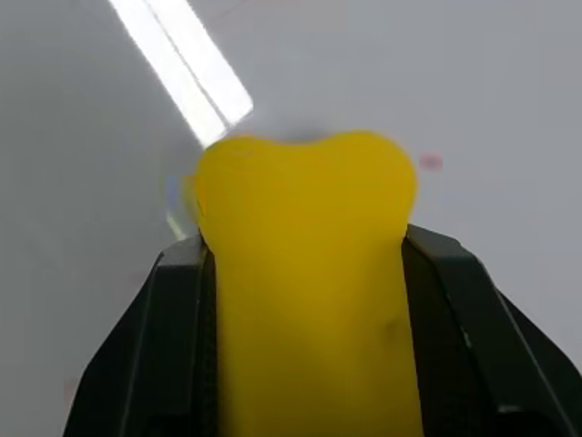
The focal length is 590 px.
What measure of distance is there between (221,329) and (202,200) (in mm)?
20

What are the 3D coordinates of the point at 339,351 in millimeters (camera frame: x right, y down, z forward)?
(7, 19, 83)

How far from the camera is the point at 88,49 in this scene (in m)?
0.112

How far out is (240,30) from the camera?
0.118 meters

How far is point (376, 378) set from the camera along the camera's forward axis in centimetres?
8.3

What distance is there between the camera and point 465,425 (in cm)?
6.8

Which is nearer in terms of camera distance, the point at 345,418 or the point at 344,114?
the point at 345,418

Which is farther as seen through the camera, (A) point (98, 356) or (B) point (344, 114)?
(B) point (344, 114)

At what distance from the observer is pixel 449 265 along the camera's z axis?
82mm

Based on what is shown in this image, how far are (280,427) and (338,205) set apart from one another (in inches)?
1.32

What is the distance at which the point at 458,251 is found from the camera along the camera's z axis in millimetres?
87

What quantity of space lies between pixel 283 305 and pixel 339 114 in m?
0.050

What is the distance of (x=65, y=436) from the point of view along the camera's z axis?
60mm

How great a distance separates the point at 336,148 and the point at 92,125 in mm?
49

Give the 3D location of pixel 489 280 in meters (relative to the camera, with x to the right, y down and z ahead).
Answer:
(0.026, 0.008, 0.080)

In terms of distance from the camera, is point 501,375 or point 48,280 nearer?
point 501,375

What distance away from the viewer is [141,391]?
6.2 cm
